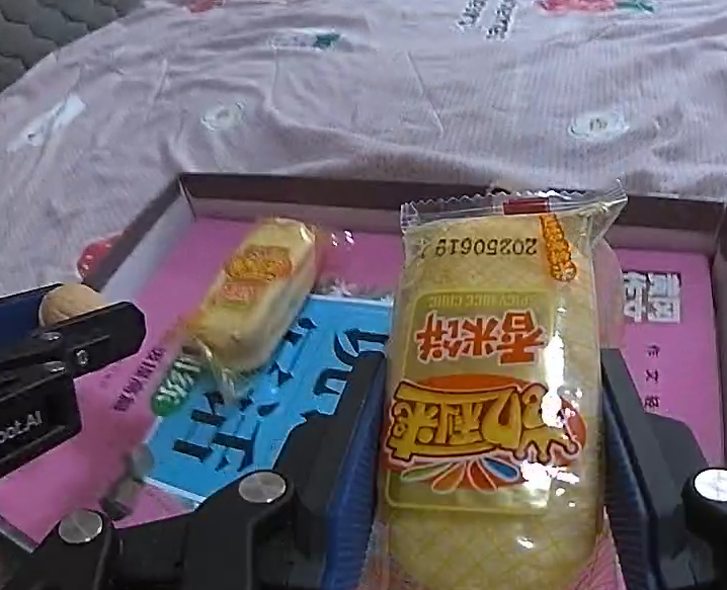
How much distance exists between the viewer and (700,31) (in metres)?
0.429

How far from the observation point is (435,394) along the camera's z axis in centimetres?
10.5

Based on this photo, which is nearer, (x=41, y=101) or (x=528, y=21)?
(x=528, y=21)

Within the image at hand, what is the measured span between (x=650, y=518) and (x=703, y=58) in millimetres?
429

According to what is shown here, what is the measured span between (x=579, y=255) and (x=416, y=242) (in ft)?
0.110

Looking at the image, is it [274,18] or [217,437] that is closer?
[217,437]

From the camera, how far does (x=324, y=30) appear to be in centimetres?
55.2

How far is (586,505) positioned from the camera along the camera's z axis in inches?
3.60

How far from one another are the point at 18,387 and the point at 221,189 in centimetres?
23.0

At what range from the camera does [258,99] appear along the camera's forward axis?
1.495 feet

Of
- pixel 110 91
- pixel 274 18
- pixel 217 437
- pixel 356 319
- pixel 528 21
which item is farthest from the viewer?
pixel 274 18

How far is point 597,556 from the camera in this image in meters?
0.093

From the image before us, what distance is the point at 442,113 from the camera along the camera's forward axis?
0.390m

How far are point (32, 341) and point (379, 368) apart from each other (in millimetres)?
117

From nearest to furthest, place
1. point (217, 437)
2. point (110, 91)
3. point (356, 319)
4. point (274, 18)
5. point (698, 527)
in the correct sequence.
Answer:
point (698, 527) < point (217, 437) < point (356, 319) < point (110, 91) < point (274, 18)

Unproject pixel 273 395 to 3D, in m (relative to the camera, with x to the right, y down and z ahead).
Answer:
(-0.039, 0.043, 0.261)

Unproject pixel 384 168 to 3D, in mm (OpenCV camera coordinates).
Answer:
(11, -72, 352)

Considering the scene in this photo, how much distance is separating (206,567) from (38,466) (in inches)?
9.15

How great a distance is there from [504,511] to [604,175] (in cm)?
26.7

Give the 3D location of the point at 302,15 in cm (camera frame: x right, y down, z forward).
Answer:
(-7.1, -28.0, 59.0)

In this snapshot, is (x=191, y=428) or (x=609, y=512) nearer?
(x=609, y=512)

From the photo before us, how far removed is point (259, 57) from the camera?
52.9cm

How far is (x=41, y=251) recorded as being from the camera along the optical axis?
0.378m
